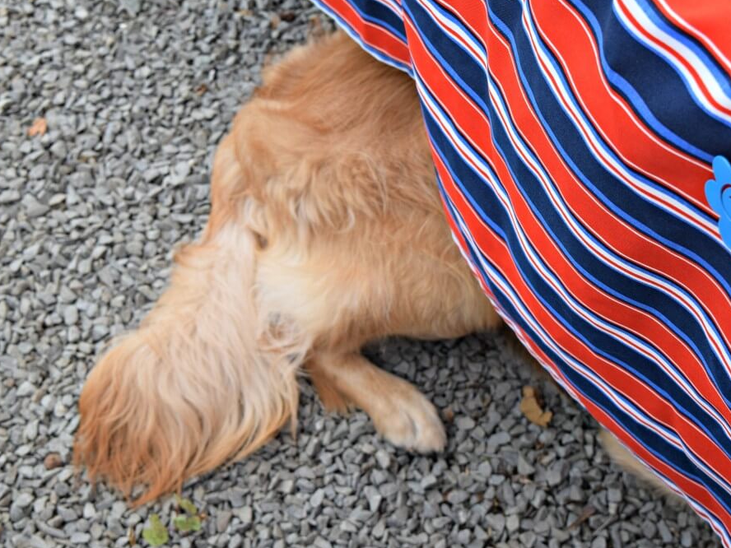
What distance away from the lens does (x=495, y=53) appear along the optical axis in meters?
1.30

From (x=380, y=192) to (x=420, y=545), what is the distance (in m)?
0.90

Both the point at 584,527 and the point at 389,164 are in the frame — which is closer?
the point at 389,164

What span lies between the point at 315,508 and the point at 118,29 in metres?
1.64

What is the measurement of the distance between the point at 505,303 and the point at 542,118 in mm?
463

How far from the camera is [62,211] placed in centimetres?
254

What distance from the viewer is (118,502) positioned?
2182 mm

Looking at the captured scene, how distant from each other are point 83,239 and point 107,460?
2.24 ft

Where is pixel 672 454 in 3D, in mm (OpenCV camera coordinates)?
(505, 297, 1435)

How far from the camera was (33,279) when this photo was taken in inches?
96.4

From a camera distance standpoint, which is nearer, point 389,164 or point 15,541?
point 389,164

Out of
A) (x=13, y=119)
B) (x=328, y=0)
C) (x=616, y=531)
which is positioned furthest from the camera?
(x=13, y=119)

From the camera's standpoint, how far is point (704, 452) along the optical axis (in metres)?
1.30

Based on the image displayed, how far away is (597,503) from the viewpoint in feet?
7.15

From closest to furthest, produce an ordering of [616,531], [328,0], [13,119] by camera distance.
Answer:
[328,0] → [616,531] → [13,119]

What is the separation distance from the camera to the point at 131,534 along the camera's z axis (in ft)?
7.07

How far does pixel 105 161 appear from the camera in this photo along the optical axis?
8.55ft

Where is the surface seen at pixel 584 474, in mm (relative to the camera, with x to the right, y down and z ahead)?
(555, 507, 2209)

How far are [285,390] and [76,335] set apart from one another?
616 millimetres

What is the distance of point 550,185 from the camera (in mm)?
1255

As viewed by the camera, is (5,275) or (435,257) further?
(5,275)

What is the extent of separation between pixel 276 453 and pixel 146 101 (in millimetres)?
1174

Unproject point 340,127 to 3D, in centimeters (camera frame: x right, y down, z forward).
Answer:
(-5, -31, 186)
